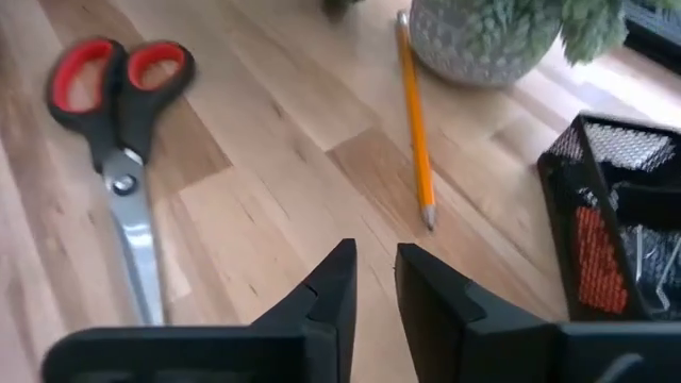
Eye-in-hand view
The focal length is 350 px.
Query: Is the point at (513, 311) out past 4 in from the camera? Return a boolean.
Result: False
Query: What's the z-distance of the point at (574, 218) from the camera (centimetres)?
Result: ~16.5 cm.
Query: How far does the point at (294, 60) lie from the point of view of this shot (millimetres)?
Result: ~229 mm.
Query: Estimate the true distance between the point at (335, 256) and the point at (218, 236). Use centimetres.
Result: ~8.5 cm.
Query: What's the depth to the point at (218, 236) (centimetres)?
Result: ~15.4 cm.
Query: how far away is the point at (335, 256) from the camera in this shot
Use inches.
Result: ~3.5 in.
